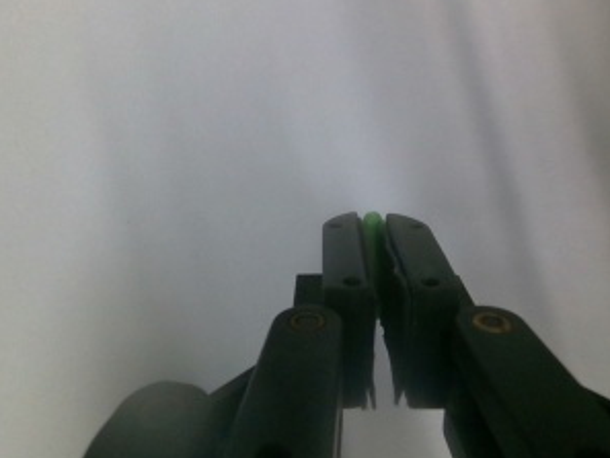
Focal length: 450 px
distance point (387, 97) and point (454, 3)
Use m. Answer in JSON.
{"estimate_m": 0.039}
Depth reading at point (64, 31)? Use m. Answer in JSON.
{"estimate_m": 0.159}
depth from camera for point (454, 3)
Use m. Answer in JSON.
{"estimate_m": 0.145}
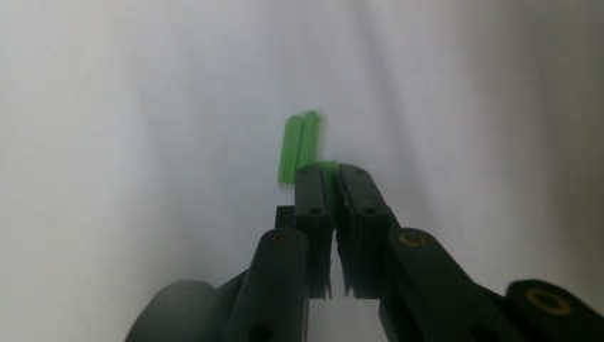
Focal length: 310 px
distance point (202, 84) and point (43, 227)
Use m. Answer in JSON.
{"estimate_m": 0.091}
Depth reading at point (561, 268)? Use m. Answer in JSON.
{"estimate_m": 0.117}
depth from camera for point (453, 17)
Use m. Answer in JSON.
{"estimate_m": 0.115}
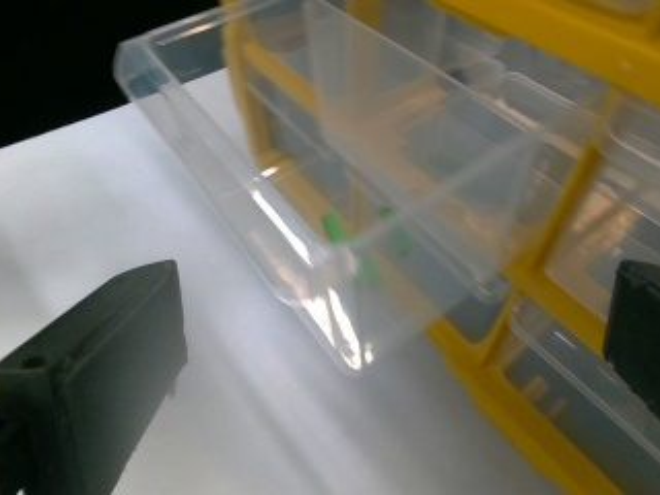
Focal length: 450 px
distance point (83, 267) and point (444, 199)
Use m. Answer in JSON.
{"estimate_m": 0.311}
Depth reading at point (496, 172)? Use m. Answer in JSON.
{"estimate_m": 0.126}
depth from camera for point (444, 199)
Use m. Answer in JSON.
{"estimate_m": 0.119}
